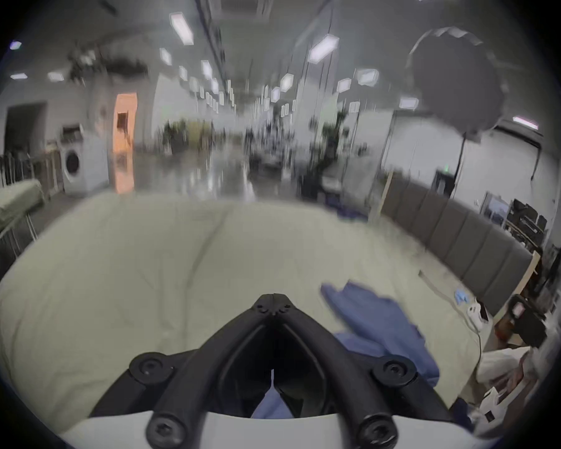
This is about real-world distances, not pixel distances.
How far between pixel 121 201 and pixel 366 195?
3.206 m

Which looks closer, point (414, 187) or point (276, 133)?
point (414, 187)

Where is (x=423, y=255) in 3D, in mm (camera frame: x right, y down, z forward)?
(800, 176, 772)

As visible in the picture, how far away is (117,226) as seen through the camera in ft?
1.581

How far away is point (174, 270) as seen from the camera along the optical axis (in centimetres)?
40.5

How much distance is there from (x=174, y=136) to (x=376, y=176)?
6.707m

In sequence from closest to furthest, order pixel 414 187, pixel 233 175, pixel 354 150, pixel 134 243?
pixel 134 243, pixel 414 187, pixel 354 150, pixel 233 175

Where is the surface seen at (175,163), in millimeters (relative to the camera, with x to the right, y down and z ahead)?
(-2530, -1456, 3611)

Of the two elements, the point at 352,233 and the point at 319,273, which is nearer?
the point at 319,273

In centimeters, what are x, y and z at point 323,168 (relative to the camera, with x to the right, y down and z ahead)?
(68.7, -88.7, 267.9)

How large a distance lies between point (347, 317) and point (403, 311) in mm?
217

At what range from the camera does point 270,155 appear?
4.217 m

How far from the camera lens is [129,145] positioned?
4.609 m

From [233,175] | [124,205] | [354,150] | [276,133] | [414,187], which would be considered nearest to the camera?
[124,205]

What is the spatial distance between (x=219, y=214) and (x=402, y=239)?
101.4cm

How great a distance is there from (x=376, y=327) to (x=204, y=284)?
0.449 meters

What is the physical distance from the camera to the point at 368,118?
2.659 m

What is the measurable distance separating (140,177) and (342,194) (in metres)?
3.981

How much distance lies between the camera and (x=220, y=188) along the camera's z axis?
254.8 cm

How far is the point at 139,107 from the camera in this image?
13.611 feet

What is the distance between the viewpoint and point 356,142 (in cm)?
309.5

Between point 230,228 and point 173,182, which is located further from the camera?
point 173,182

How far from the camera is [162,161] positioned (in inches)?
142.78
